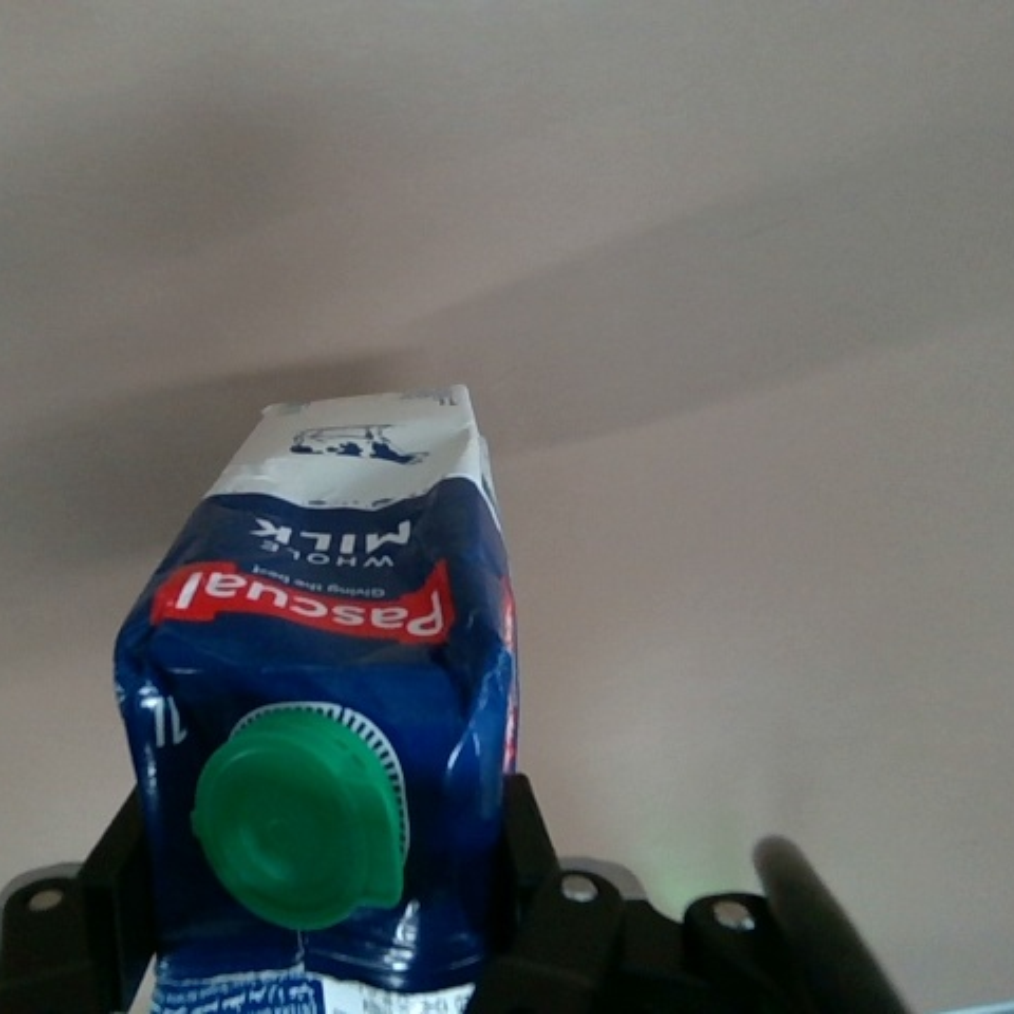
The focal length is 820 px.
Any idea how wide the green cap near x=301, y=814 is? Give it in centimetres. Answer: 3.1 centimetres
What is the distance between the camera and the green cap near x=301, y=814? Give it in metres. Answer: 0.124 metres
